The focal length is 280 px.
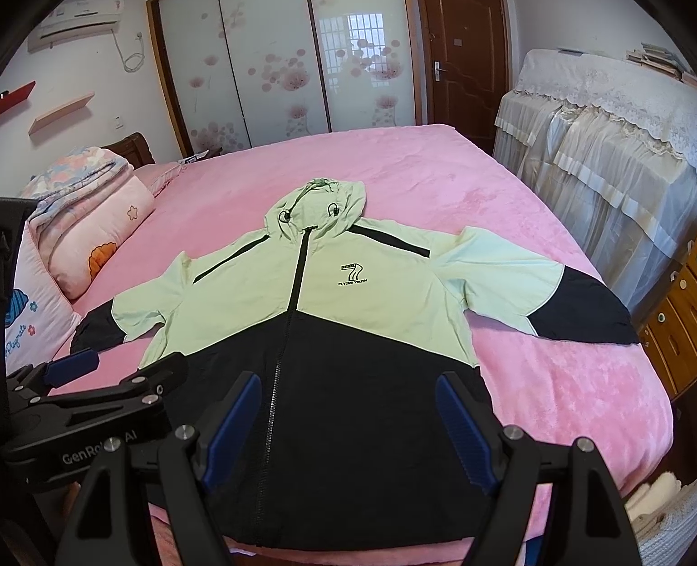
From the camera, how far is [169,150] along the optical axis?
1832mm

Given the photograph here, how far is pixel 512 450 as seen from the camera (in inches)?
2.47

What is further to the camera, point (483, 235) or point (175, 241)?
point (175, 241)

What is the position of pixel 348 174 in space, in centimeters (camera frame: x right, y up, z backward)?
(-0.1, 35.8, -86.9)

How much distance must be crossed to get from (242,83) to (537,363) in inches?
96.41

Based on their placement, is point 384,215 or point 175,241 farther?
point 175,241

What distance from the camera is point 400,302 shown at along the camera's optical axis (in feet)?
1.346

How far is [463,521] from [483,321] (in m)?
0.274

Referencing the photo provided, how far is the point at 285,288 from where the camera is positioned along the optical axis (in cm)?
47.4

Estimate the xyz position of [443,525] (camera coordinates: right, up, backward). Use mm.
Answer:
(100, -250, -193)

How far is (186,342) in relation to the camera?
407mm

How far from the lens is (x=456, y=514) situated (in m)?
0.198

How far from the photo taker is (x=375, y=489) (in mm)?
230

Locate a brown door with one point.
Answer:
[461, 57]

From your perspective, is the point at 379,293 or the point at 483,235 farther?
the point at 483,235

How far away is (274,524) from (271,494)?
37 millimetres

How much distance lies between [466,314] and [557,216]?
1054mm

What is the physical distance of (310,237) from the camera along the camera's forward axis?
0.579 m
